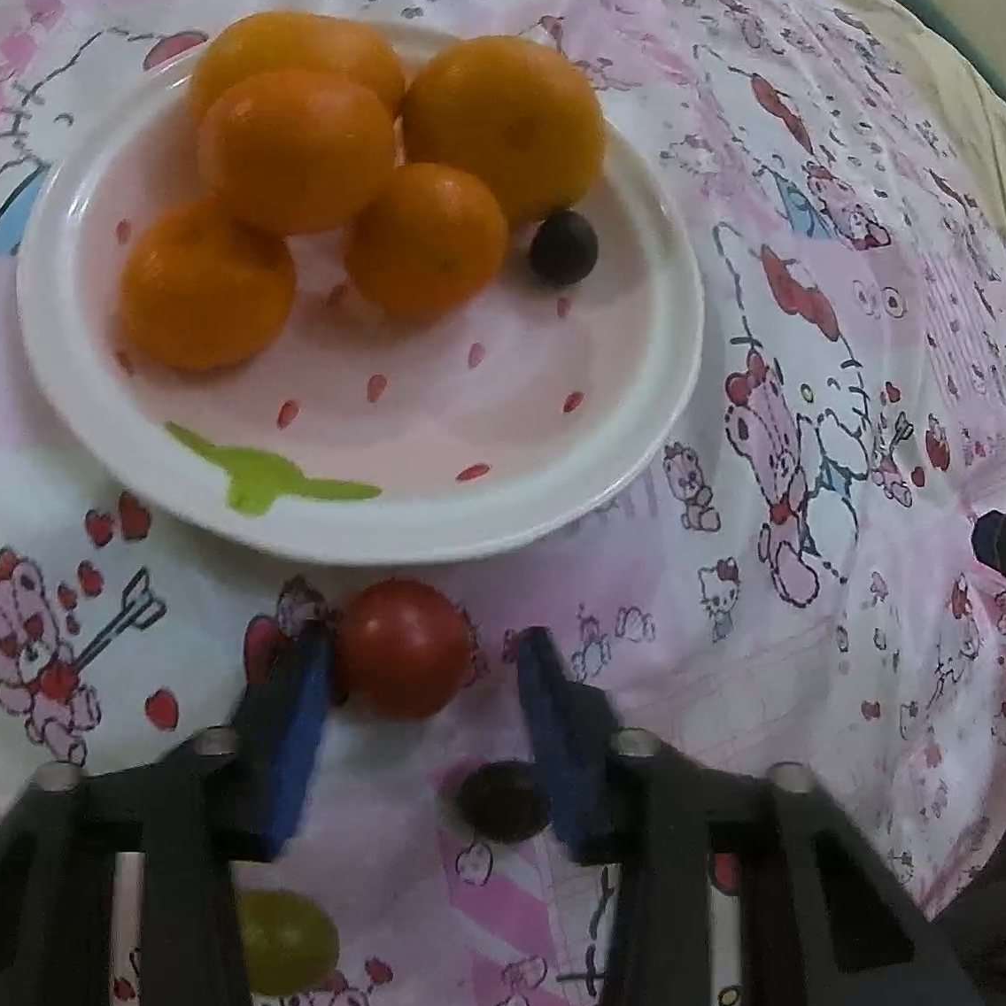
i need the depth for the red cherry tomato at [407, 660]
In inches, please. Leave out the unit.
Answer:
4.2
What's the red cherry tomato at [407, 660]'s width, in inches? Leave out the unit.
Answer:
1.2
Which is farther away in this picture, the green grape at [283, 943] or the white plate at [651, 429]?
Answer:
white plate
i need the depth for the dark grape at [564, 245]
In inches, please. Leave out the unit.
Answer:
5.9
